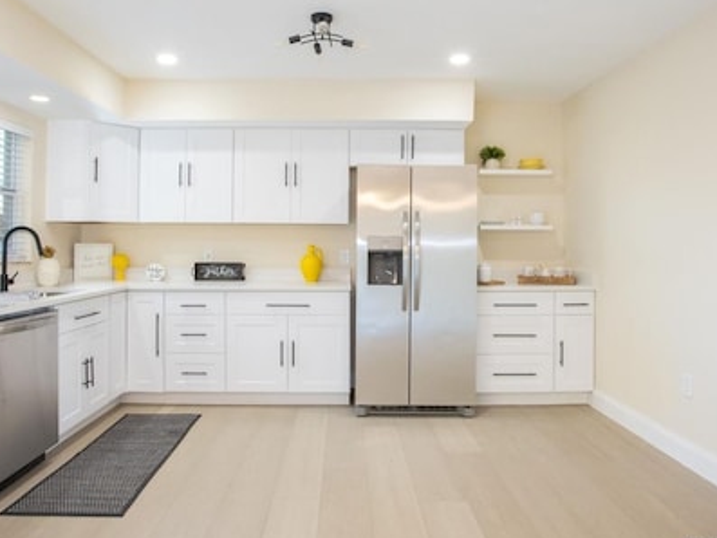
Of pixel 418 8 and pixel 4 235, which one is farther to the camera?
pixel 4 235

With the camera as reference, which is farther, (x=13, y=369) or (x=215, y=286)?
(x=215, y=286)

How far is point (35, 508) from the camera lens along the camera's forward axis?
252 centimetres

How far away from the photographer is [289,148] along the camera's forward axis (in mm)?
4272

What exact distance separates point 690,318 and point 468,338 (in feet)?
4.68

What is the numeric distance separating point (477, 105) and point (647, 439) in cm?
297

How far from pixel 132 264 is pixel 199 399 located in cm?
143

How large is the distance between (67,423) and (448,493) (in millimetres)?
2319

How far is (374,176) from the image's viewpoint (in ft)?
12.7

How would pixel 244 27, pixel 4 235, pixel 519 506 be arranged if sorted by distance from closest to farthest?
pixel 519 506 < pixel 244 27 < pixel 4 235

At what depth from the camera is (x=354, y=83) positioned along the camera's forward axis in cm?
406

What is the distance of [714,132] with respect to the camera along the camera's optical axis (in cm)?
281

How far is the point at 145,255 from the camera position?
4.63 metres

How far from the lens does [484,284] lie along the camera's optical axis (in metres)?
4.25

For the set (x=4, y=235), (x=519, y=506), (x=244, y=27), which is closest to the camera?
(x=519, y=506)

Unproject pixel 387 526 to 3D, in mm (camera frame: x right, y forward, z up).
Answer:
(129, 2409, -1158)

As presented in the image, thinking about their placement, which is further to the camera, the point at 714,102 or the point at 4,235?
the point at 4,235

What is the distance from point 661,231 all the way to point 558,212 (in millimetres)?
1442

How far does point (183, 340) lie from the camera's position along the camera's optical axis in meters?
4.03

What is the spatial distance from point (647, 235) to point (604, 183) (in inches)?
27.0

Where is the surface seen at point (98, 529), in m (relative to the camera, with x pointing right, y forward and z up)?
(-1.16, 2.35, -1.16)

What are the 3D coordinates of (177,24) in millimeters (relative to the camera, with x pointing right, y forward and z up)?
(-1096, 3023, 1489)

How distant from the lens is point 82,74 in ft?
11.1
